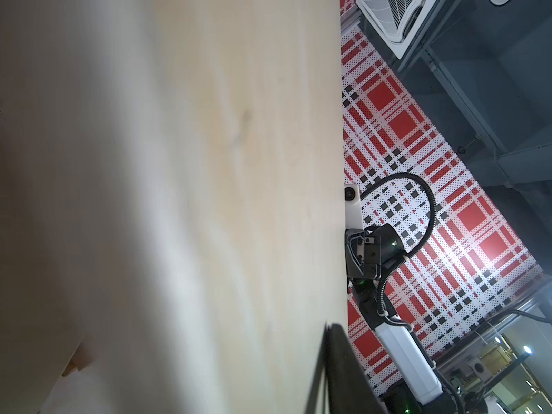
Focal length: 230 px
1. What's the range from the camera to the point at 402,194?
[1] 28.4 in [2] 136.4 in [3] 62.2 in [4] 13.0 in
1
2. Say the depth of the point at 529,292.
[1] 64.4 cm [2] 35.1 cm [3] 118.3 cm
1
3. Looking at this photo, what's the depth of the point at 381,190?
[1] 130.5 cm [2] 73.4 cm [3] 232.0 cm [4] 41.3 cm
2
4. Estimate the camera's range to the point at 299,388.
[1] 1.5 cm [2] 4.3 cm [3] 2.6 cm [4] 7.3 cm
4
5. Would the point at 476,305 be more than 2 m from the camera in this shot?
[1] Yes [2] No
2
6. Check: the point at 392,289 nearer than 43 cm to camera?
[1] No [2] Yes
1
